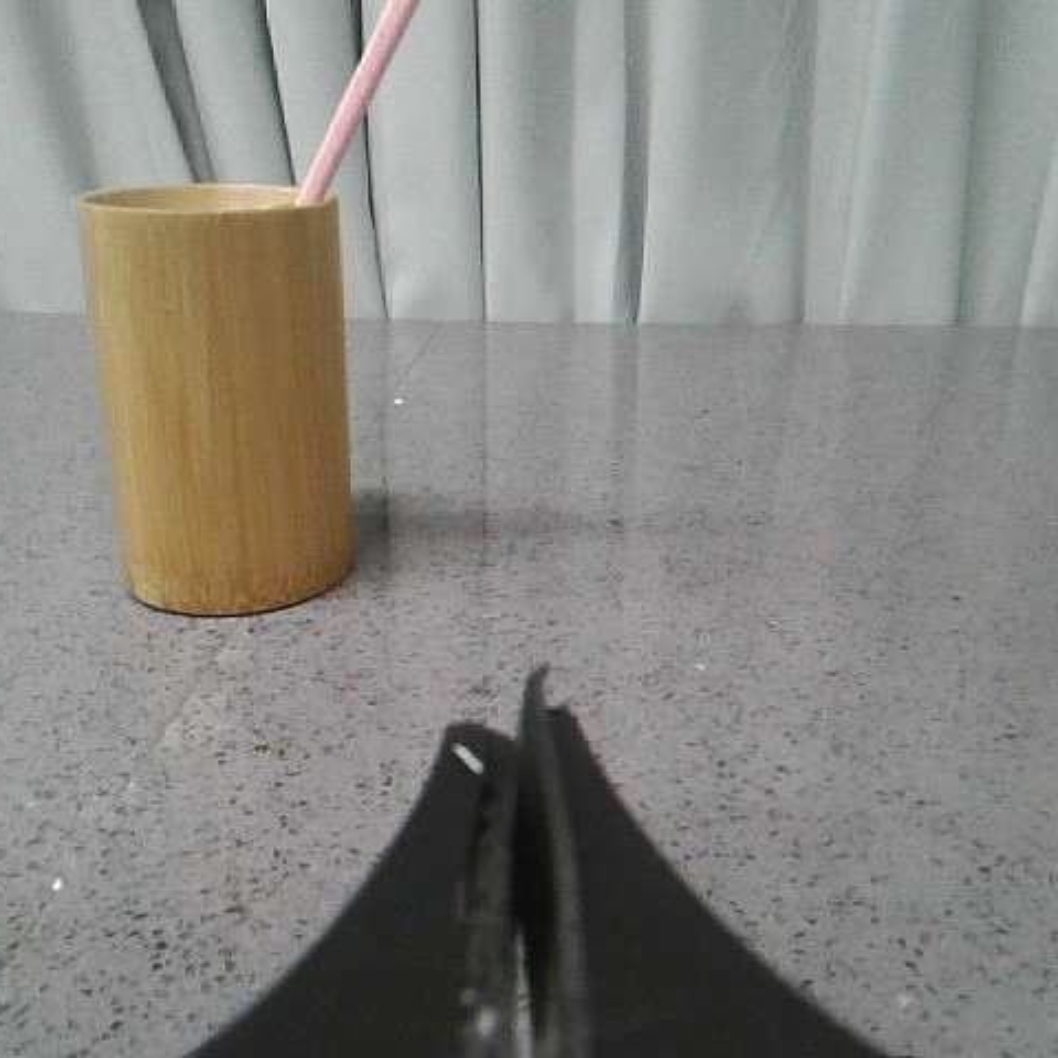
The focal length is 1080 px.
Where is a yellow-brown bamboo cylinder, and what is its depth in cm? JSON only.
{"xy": [217, 395], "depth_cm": 33.1}
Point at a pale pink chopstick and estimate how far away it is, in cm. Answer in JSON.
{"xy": [353, 100], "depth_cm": 32.9}
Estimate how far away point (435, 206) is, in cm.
74.0
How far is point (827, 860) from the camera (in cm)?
24.7
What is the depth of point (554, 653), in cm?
33.4
